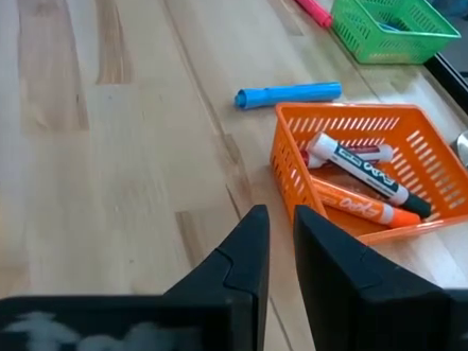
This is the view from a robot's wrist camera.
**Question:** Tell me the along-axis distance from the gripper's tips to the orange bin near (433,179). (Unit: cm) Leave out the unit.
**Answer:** 17.5

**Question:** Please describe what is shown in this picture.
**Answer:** A dark gripper is positioned above a light wooden surface that holds an orange basket containing markers, a blue cylindrical object beside it, and a green basket in the background.

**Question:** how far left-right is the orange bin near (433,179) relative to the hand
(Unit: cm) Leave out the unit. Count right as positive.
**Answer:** 14.2

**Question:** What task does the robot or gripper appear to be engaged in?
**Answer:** Sorting markers into baskets

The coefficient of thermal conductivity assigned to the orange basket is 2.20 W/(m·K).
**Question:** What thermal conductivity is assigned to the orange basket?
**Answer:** The thermal conductivity assigned to the orange basket is 2.20 W/(m·K).

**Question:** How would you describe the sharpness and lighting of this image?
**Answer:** The scene is adequately lit, although the image is somewhat soft and low in resolution.

